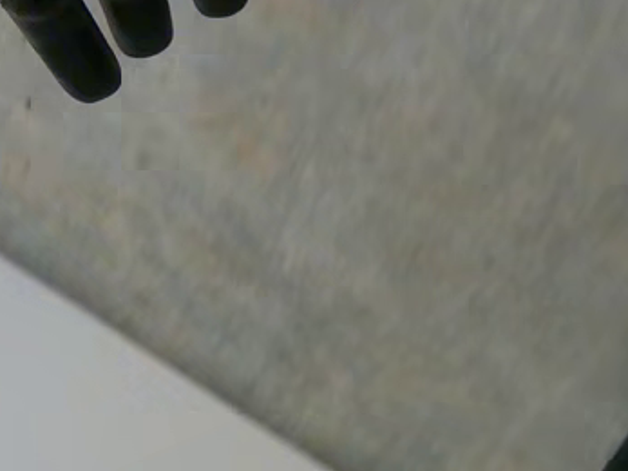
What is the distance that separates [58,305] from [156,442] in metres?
0.131

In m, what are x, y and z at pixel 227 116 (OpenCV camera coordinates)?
(-0.061, -0.084, 0.512)

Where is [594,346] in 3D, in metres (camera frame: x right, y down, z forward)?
(0.201, 0.080, 0.496)

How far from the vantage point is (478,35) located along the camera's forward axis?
475mm

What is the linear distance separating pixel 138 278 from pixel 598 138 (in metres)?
0.347

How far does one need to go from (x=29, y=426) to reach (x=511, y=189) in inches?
15.46

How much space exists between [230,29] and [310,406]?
0.921 feet

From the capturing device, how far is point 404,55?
0.485 meters

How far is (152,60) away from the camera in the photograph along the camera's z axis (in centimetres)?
51.5

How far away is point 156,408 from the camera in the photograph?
0.551m

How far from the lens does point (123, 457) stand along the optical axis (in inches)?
21.20

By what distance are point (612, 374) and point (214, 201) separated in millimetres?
314

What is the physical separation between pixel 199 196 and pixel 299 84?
10.9cm

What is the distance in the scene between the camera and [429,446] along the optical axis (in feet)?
1.732

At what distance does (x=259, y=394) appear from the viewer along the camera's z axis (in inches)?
21.43

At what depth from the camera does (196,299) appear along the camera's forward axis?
1.770 feet

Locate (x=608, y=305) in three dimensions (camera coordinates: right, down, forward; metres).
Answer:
(0.209, 0.049, 0.489)

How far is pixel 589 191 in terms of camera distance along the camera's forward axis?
1.571 feet
